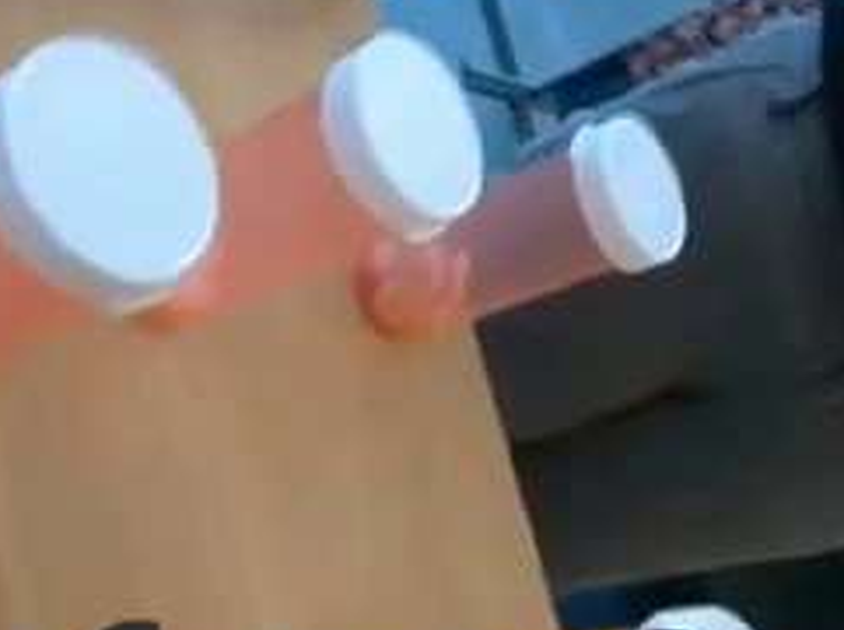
Input: Does the white cap @ x=92, y=152 lie within pixel columns width / 2 to width?
Output: no
Input: Splitting the photo down the middle, which half would be wrong to throw away if the white cap @ x=92, y=152 is needed, right or left?
Output: left
Input: Which side of the orange bottle @ x=54, y=222 do I nudge, right or left, so it ends up farther from the middle of the image?
Output: right
